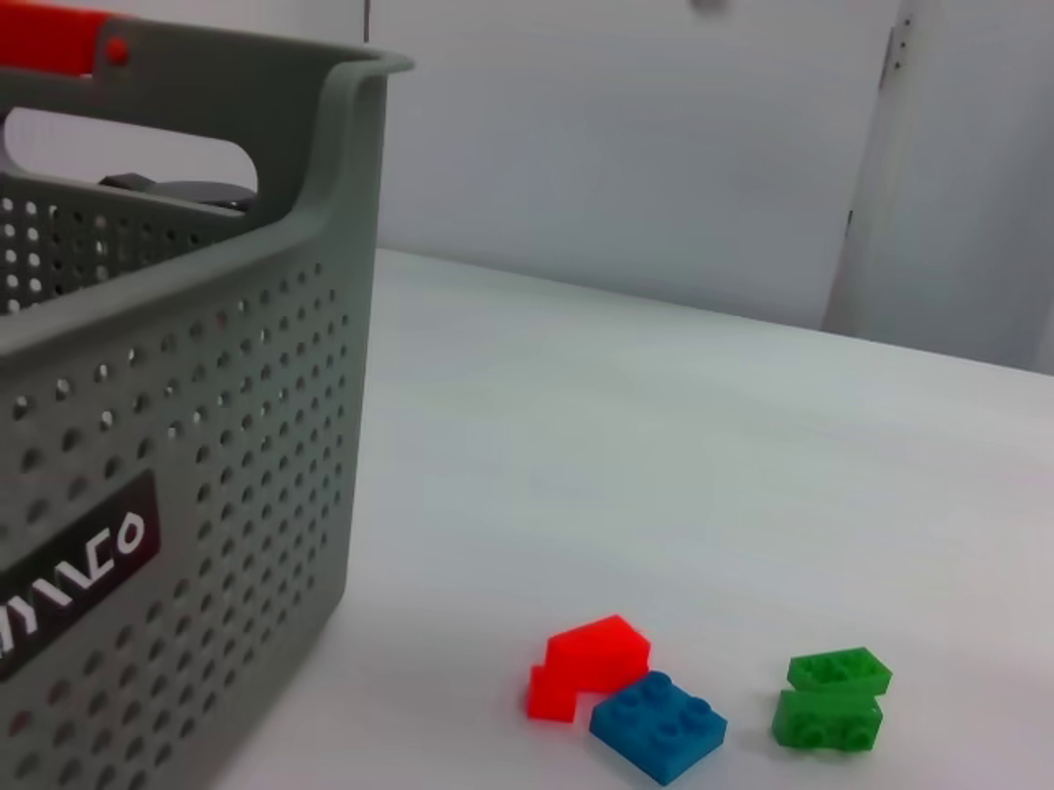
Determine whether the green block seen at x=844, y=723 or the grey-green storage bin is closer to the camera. grey-green storage bin
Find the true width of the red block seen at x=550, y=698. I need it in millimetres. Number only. 15
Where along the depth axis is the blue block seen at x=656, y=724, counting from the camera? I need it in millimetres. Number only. 314
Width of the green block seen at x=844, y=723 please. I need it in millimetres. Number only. 17
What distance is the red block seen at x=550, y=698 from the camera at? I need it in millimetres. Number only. 325
